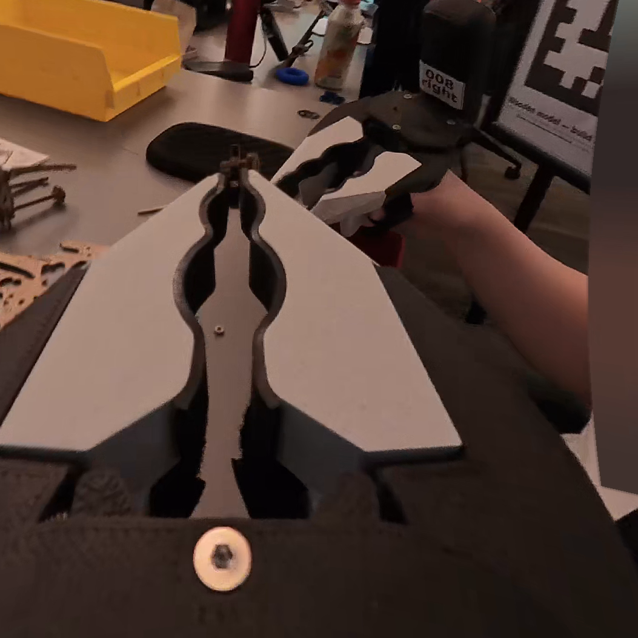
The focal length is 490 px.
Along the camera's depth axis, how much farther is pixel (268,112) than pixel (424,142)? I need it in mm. 358
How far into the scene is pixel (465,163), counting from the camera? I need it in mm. 2450
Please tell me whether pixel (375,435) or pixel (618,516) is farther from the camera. pixel (618,516)
